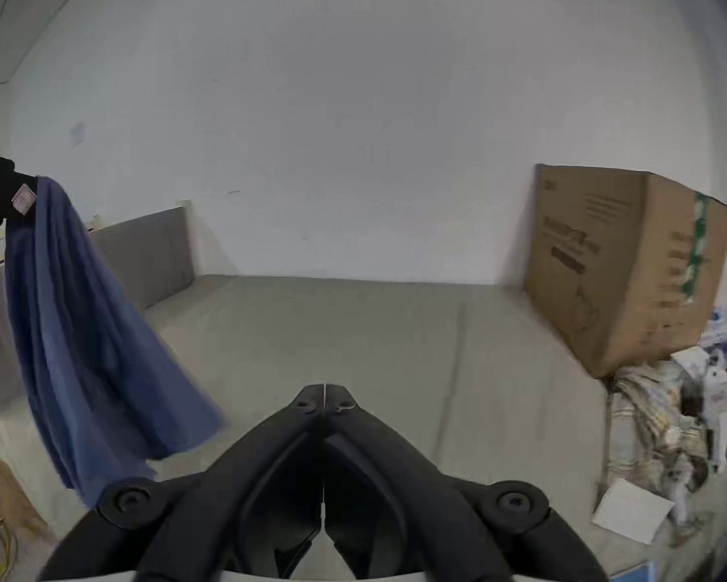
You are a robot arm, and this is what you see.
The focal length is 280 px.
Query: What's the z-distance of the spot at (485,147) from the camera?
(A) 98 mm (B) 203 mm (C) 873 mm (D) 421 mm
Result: C
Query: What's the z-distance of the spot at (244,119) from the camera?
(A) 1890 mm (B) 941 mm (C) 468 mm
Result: B
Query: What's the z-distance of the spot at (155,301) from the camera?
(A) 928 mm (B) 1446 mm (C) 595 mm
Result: A
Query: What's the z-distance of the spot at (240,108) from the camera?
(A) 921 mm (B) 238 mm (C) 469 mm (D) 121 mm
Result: A
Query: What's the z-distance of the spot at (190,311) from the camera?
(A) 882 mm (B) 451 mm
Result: A
